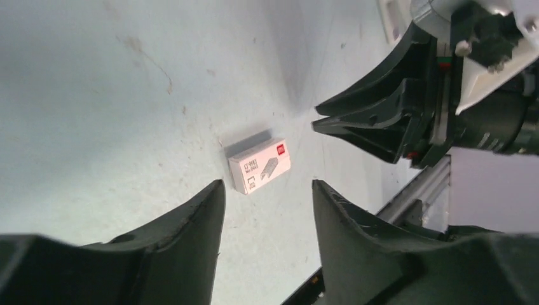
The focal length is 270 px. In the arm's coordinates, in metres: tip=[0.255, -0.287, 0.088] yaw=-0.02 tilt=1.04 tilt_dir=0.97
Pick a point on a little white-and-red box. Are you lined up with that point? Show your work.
Little white-and-red box: pixel (259, 164)
Where the gripper would land if lowered straight down: (196, 170)
Error right in the picture ≈ 0.048 m
Error up in the picture ≈ 0.002 m
Picture right, in the arm's axes = (cos(yaw), sin(yaw)) = (cos(-0.02), sin(-0.02)) = (1.000, -0.020)
Picture up, in the arm's axes = (-sin(yaw), cos(yaw)) = (0.020, 1.000)
Move = error right × picture right + error up × picture up = 0.048 × (1.000, -0.020) + 0.002 × (0.020, 1.000) = (0.048, 0.001) m
New position = tip + move = (0.255, -0.287) + (0.048, 0.001) = (0.303, -0.286) m
Length of the move = √(0.048² + 0.001²) = 0.048 m
Lined up (within 0.02 m)? 0.048 ≥ 0.02, so no
